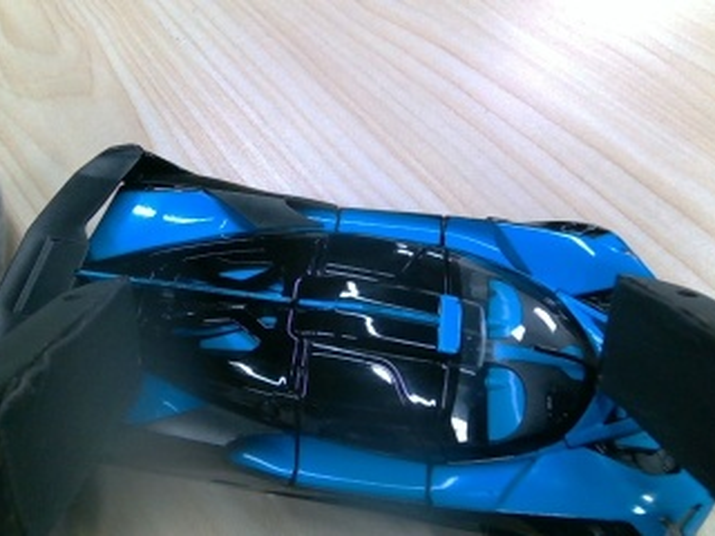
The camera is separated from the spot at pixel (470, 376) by 0.093 m.
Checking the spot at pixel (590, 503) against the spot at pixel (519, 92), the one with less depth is the spot at pixel (590, 503).
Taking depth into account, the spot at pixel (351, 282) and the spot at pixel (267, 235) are 0.024 m apart.
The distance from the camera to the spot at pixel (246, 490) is 0.107 m.
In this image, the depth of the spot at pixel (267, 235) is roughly 0.106 m.
